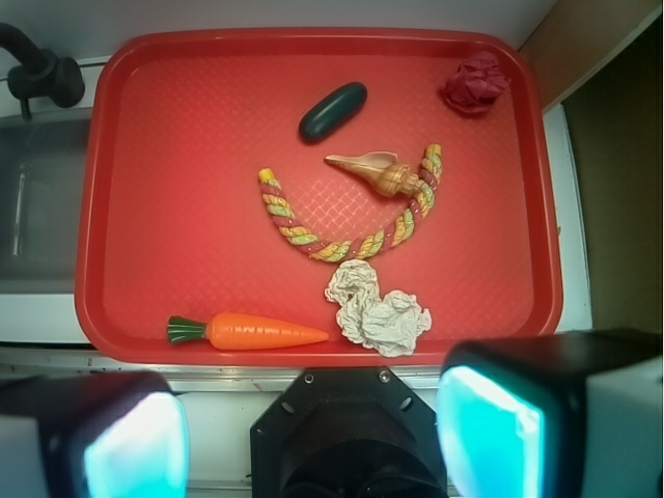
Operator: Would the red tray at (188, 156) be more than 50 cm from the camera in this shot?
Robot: No.
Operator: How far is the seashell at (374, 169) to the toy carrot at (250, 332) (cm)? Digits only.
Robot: 17
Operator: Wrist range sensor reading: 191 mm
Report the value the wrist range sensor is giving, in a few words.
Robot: 191 mm
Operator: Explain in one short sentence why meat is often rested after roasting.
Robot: Resting lets the juices settle back through the meat so it stays moist when cut.
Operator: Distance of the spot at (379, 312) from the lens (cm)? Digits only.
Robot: 26
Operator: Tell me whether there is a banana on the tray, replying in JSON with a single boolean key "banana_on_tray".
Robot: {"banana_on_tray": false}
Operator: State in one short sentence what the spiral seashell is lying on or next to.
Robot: The seashell is on the red tray, touching the right part of the twisted rope-like piece.
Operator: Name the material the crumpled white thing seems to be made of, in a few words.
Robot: Crumpled paper, it seems.
